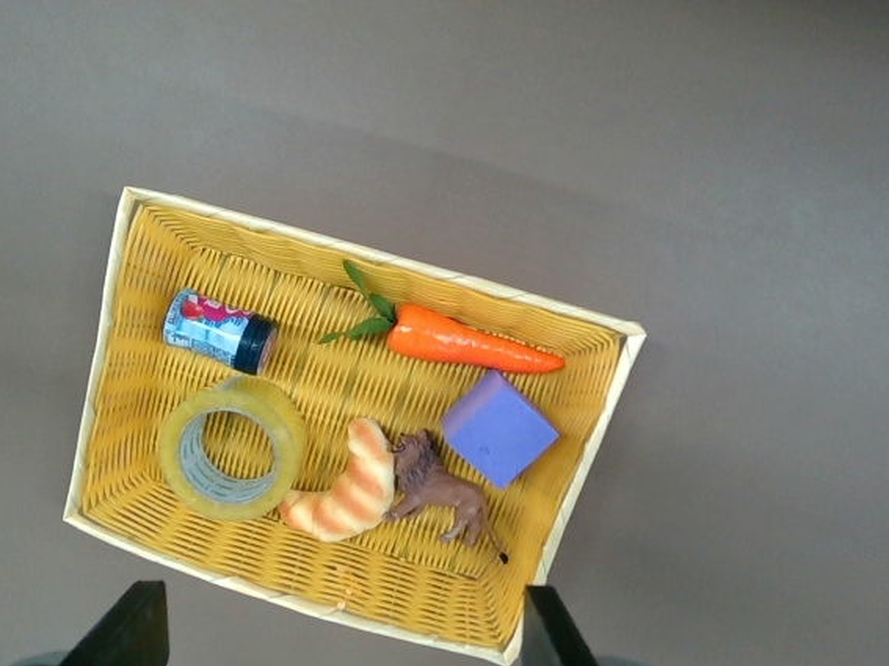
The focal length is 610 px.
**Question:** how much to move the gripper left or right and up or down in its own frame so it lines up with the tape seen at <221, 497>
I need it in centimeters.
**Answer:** Left by 12.5 cm, down by 7.6 cm

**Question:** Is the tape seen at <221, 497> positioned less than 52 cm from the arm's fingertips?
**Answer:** Yes

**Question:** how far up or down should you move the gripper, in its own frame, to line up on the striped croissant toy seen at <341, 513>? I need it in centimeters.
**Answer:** Down by 9.0 cm

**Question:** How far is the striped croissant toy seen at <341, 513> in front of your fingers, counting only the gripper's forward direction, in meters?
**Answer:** Approximately 0.329 m

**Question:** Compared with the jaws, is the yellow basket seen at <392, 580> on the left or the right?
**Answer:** Right

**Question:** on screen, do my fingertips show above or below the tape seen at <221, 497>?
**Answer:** Below

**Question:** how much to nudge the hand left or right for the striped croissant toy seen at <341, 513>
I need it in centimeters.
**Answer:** Left by 2.7 cm

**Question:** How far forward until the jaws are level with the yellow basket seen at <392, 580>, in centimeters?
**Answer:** Approximately 34.2 cm

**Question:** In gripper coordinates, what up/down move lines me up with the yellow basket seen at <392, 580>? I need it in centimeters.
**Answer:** Down by 15.5 cm

